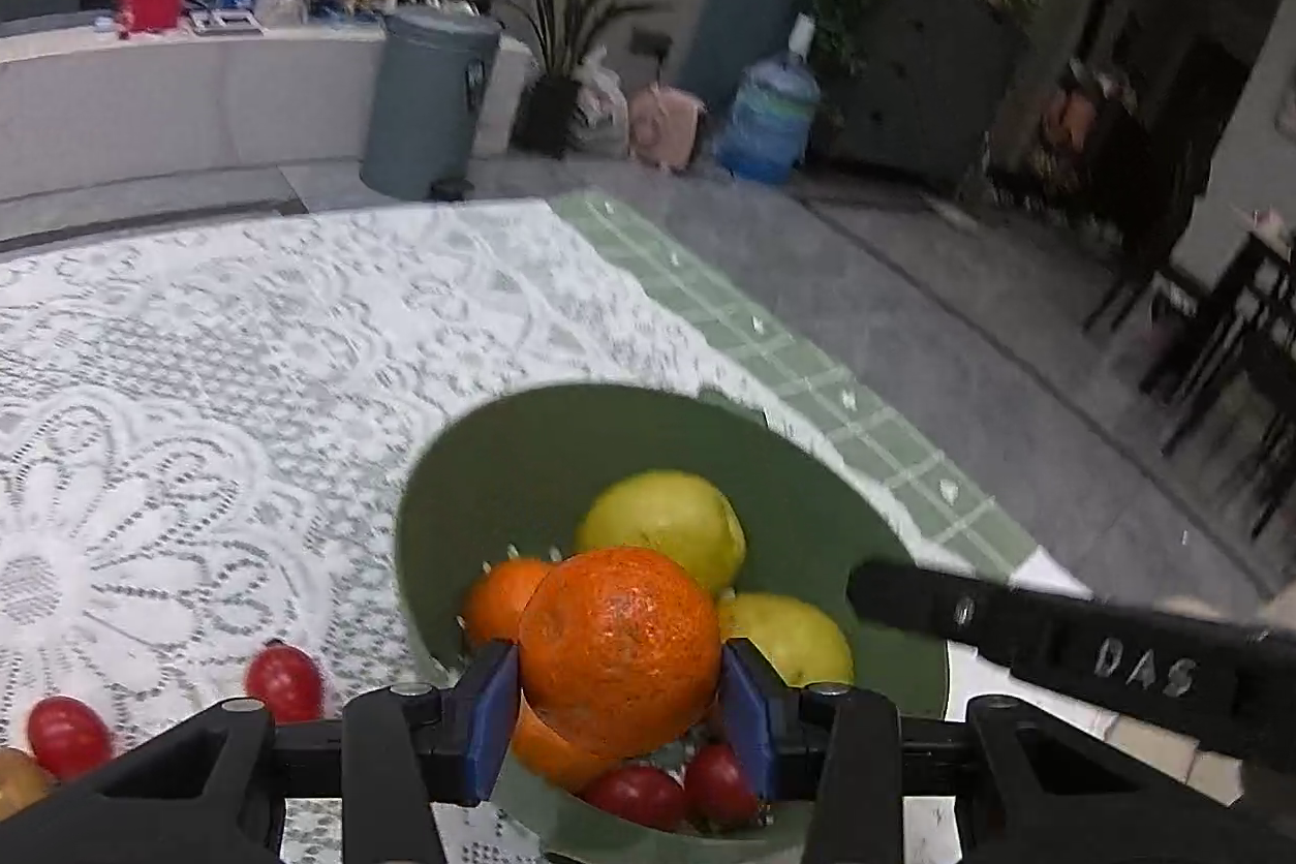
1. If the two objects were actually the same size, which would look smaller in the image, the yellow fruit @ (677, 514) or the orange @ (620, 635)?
the yellow fruit
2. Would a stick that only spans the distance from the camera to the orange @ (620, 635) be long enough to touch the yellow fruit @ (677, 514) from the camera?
no
